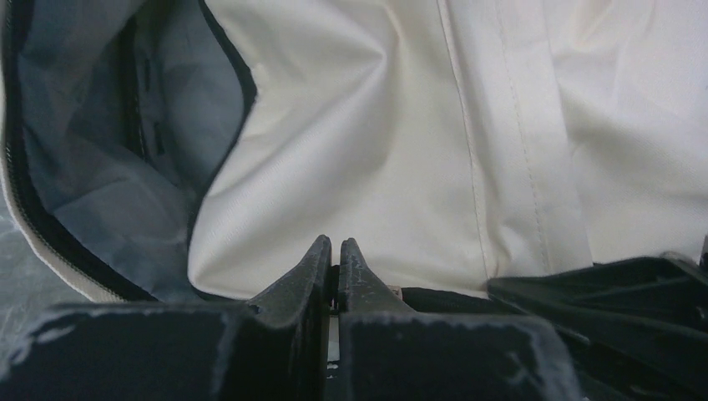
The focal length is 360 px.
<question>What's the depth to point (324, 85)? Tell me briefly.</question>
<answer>The camera is 22.3cm from point (324, 85).</answer>
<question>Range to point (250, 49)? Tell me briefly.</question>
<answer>It's roughly 22.6cm from the lens.</answer>
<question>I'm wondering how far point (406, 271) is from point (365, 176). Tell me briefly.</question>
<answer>They're about 6.4cm apart.</answer>
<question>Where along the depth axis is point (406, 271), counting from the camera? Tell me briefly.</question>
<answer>Approximately 22.2cm.</answer>
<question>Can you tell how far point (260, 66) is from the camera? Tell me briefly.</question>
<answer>I'd estimate 23.0cm.</answer>
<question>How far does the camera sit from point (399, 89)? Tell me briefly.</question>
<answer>22.9cm, roughly.</answer>
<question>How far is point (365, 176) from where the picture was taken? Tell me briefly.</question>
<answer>22.6cm from the camera.</answer>
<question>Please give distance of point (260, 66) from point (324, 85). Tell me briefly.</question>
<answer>4.5cm or so.</answer>
